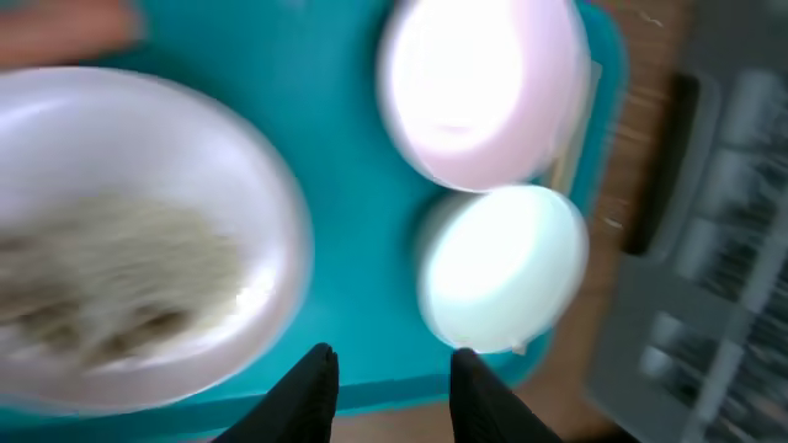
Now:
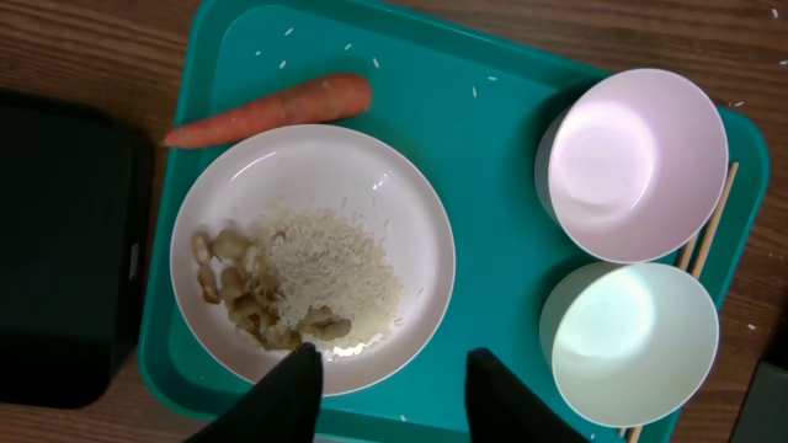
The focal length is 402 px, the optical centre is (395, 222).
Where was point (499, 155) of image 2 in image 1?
[339, 82]
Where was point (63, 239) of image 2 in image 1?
out of view
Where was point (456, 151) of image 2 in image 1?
[284, 83]
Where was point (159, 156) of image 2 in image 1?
out of view
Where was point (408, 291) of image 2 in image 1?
[259, 260]
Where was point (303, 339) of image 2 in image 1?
[138, 341]
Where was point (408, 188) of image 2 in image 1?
[227, 140]
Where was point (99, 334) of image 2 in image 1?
out of view
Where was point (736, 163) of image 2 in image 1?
[599, 64]
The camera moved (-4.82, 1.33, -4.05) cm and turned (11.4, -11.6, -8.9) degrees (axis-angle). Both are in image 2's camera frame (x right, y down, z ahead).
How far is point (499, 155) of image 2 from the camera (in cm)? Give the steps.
Match in image 1: (339, 82)
Lens distortion: small
Corrected for the turn = (339, 82) rotated by (-11.4, 11.6, 8.9) degrees = (437, 167)
Shift in x = 437 - 499 = -62 px
Pixels from centre = 437 - 395 = 42 px
Depth = (focal length · move right - pixels from centre · move ahead) / shift = (402 · (-4.82) - 42 · (-4.05)) / (-62) = (-1937.64 - (-170.1)) / (-62) = -1767.54 / (-62) = 28.5 cm
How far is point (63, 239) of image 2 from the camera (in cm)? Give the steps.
Match in image 1: out of view, so can't triangulate
Depth by eye ≈ 26.2 cm
